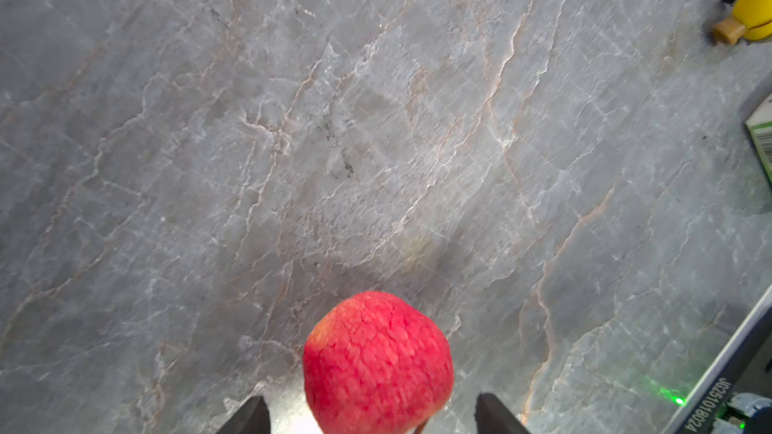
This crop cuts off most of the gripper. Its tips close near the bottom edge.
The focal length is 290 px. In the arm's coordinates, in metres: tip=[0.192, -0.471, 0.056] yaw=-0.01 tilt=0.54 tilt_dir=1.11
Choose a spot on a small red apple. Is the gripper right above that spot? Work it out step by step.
Small red apple: pixel (376, 350)
Where the gripper would land: (360, 416)
Offset right in the image ~ 0.004 m
Offset up in the image ~ 0.021 m
Image right, in the arm's axes = (cos(yaw), sin(yaw)) = (cos(-0.01), sin(-0.01)) = (1.000, -0.010)
Image up, in the arm's axes = (-sin(yaw), cos(yaw)) = (0.010, 1.000)
Move = offset right * image right + offset up * image up = 0.004 * (1.000, -0.010) + 0.021 * (0.010, 1.000) = (0.004, 0.021) m
Goal = tip + move = (0.192, -0.471) + (0.004, 0.021) = (0.196, -0.450) m
Length of the move = sqrt(0.004**2 + 0.021**2) = 0.021 m
Lined up (within 0.02 m)? 0.021 >= 0.02, so no
